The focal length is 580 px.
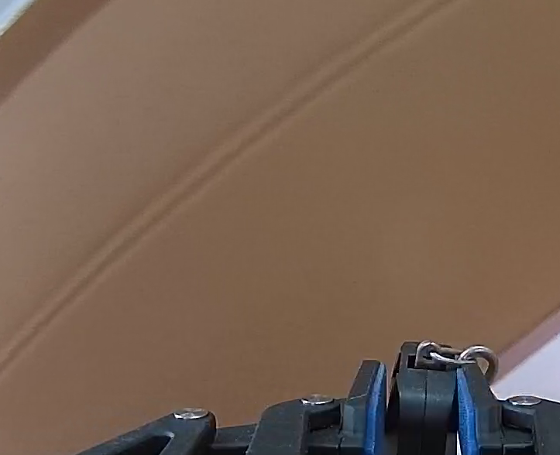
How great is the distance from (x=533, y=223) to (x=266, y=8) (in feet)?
0.713

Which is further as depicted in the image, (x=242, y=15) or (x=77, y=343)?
(x=77, y=343)

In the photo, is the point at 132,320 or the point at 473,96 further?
the point at 132,320

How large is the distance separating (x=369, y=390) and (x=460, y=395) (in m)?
0.019

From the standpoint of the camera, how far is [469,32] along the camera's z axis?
1.087ft

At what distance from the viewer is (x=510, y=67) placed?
0.333 m

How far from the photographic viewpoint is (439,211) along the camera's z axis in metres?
0.347

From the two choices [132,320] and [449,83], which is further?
[132,320]

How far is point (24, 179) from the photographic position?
1.187 feet

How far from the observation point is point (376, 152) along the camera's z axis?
0.344 metres

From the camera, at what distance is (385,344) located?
0.360 metres

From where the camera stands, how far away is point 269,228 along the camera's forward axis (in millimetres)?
353

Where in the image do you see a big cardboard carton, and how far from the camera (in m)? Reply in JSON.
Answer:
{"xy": [331, 84], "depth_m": 0.341}

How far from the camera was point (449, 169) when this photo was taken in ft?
1.125

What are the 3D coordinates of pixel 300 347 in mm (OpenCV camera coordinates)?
(11, 76, 362)

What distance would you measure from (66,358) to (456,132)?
0.296m

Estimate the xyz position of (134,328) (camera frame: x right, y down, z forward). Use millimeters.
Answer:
(-97, 64, 366)

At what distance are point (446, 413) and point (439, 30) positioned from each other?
0.280 m
